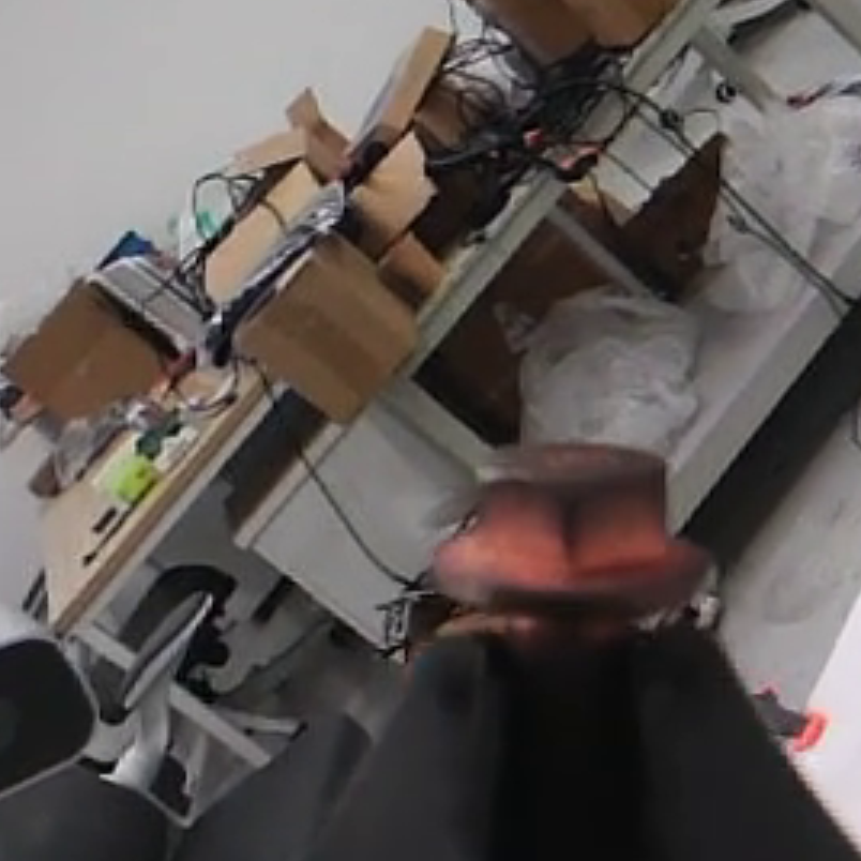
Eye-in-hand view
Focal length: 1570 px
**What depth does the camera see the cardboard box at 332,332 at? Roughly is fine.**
240 centimetres

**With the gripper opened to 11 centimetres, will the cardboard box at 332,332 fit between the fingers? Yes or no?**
No

